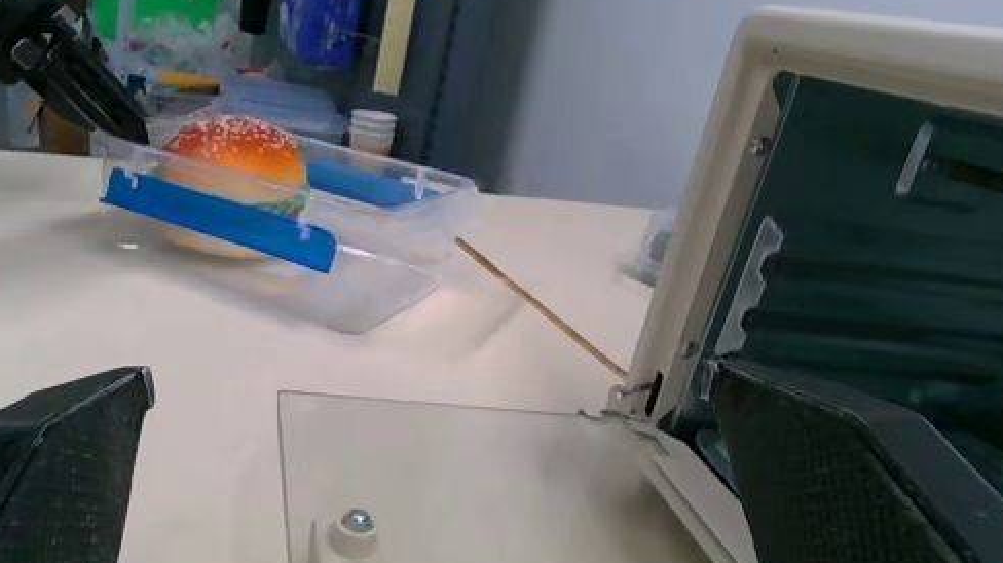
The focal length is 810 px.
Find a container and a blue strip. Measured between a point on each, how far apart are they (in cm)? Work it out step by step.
Container: pixel (364, 249), depth ≈ 43.2 cm
Blue strip: pixel (155, 198), depth ≈ 41.9 cm
Difference across the image ≈ 11.1 cm
Depth difference = 43.2 - 41.9 = 1.3 cm
Straight-line distance = √(difference across the image² + depth difference²) = √(11.1² + 1.3²) = 11.2 cm
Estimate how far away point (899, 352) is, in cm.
32.4
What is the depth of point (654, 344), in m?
0.310
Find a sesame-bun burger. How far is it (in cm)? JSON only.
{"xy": [251, 155], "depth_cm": 44.5}
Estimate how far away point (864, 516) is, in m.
0.071
